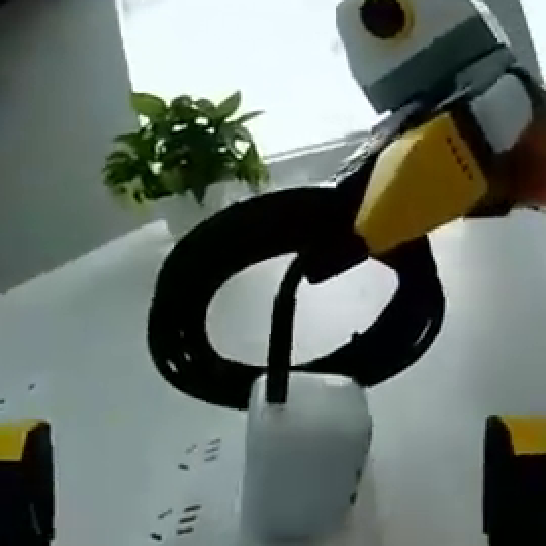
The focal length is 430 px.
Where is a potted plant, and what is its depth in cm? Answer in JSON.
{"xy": [185, 148], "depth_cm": 89.2}
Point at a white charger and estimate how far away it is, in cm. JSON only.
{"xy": [304, 458], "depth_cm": 11.1}
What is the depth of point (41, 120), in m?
2.357
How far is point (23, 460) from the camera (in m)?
0.074
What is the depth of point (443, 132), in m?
0.113
